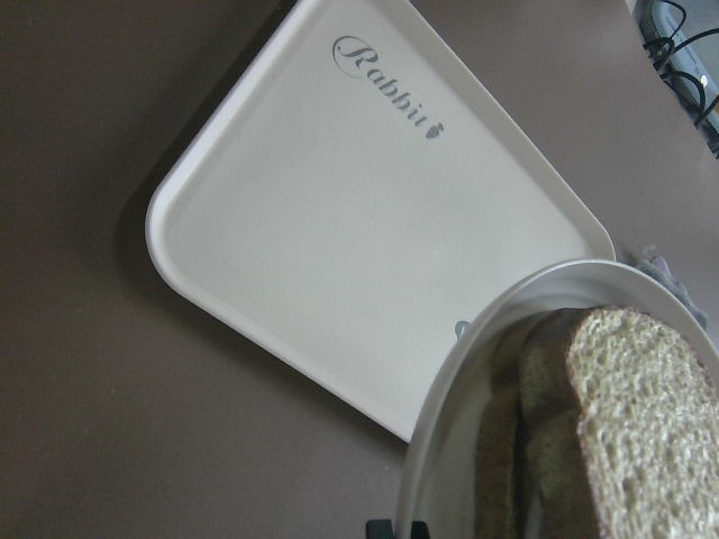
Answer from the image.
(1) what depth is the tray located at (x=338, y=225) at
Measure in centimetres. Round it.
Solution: 29
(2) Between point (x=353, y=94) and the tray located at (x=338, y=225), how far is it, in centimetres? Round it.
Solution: 8
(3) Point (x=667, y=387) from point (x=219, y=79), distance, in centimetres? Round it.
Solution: 24
